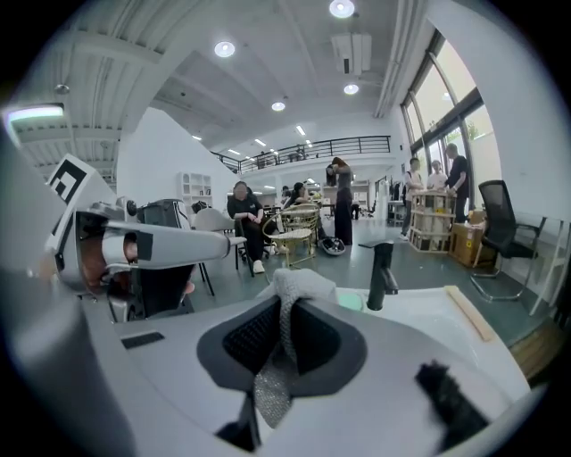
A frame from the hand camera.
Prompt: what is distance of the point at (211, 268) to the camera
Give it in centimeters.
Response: roughly 168.5 cm

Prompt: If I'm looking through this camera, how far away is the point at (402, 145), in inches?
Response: roughly 129.0 in

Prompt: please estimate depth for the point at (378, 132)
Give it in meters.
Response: roughly 4.180 m

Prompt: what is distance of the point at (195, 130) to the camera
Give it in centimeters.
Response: roughly 549.7 cm

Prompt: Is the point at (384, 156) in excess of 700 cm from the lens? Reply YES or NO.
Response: NO

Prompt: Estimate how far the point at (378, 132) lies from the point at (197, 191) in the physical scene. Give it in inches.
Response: roughly 272.7 in

